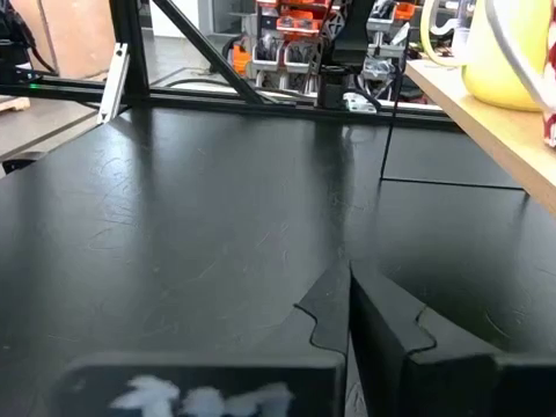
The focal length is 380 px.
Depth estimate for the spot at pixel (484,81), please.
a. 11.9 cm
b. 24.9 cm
b. 24.9 cm
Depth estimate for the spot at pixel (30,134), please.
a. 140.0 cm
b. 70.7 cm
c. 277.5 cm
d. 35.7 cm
c. 277.5 cm
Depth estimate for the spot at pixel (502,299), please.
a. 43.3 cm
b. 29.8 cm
b. 29.8 cm
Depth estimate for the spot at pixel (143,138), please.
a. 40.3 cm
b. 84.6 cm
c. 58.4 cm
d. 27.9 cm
c. 58.4 cm
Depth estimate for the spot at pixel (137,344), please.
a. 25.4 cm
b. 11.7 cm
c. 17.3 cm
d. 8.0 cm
a. 25.4 cm
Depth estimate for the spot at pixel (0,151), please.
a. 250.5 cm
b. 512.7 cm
a. 250.5 cm
